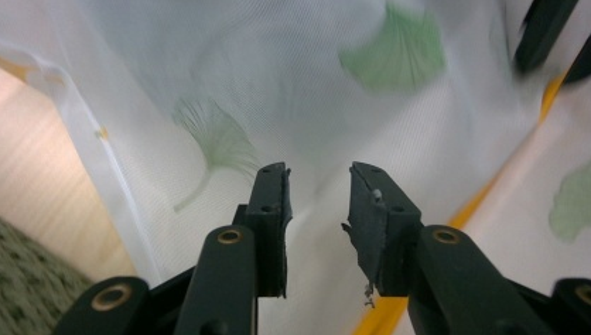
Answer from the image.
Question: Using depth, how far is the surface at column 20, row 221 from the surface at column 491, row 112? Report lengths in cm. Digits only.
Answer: 29.6

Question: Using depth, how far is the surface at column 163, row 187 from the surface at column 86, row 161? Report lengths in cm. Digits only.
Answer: 6.7

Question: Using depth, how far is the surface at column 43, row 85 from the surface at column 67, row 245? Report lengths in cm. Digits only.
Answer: 14.8

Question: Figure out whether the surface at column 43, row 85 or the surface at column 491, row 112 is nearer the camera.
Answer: surface at column 491, row 112

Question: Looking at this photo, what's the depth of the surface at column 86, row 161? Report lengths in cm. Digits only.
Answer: 20.9

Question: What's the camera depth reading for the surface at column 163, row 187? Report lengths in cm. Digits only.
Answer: 18.9

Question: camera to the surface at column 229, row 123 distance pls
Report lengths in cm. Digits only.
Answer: 19.5

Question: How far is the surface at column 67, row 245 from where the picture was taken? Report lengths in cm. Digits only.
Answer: 18.3

